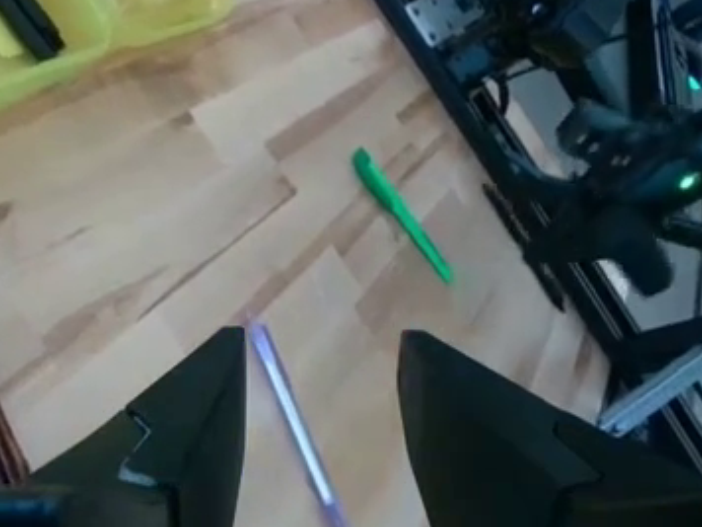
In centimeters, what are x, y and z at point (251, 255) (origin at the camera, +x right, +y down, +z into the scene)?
(-6.4, -0.5, 40.1)

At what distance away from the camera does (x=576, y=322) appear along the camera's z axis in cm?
71.7

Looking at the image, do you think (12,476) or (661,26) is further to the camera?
(661,26)

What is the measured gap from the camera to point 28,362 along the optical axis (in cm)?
27.6

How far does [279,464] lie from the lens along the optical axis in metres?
0.362

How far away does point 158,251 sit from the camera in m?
0.350

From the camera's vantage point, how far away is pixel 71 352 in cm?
29.3

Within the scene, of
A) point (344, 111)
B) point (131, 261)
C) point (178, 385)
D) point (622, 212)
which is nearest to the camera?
point (178, 385)

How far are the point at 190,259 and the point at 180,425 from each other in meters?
0.306

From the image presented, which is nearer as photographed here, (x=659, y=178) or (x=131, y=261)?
(x=131, y=261)

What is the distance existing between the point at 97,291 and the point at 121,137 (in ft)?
0.322

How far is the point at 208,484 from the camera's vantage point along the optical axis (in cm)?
6.9

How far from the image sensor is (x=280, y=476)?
360 mm

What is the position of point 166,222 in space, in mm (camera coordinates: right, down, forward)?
(-108, -24, 360)

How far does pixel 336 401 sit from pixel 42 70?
259 millimetres

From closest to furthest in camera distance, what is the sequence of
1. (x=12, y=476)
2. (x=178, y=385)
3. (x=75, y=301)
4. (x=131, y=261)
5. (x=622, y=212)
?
(x=178, y=385) < (x=12, y=476) < (x=75, y=301) < (x=131, y=261) < (x=622, y=212)

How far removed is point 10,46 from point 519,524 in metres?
0.350

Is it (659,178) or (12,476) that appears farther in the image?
(659,178)

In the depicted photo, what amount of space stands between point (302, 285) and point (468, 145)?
0.327m

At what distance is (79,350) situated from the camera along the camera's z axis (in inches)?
11.65

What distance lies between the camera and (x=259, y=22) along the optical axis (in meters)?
0.494

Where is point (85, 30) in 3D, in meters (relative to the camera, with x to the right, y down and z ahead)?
(-0.149, -0.131, 0.339)

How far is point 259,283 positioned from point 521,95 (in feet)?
1.821
